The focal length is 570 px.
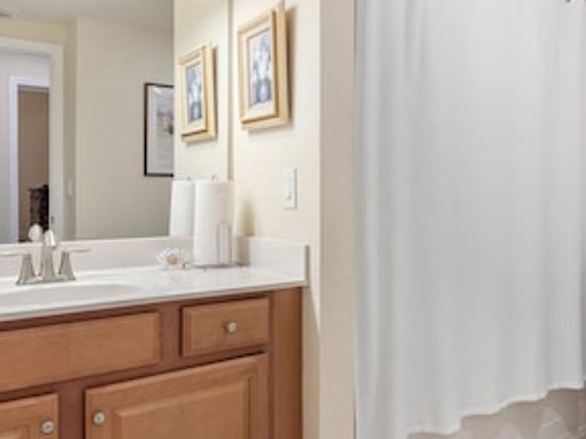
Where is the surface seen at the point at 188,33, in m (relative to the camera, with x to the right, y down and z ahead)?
(-0.37, -0.69, 2.12)

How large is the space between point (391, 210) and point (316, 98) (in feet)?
1.56

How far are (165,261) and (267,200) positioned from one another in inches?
16.2

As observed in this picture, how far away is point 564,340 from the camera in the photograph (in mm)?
2383

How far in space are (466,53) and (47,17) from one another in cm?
144

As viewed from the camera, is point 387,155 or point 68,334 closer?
point 68,334

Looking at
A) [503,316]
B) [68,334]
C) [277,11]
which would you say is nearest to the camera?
[68,334]

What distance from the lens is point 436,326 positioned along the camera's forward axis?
6.60ft

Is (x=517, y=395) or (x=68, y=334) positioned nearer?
(x=68, y=334)

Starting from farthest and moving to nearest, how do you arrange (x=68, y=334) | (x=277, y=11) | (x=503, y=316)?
(x=503, y=316) → (x=277, y=11) → (x=68, y=334)

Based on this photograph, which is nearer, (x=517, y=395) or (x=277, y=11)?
(x=277, y=11)

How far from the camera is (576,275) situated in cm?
240

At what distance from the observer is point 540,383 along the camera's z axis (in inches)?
90.8

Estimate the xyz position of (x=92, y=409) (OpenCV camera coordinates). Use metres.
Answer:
(-0.47, 0.45, 1.45)

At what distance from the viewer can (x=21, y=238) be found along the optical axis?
6.30 feet

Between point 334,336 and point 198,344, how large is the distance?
40 centimetres

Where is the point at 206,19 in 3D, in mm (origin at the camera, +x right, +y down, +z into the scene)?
(-306, -739, 2116)

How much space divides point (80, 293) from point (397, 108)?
114cm

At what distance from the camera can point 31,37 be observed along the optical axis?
1941 millimetres

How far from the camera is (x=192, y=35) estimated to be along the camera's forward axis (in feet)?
6.97

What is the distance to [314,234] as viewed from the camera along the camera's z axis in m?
1.70

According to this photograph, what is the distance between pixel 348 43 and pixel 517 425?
68.8 inches

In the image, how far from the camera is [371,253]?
187 cm
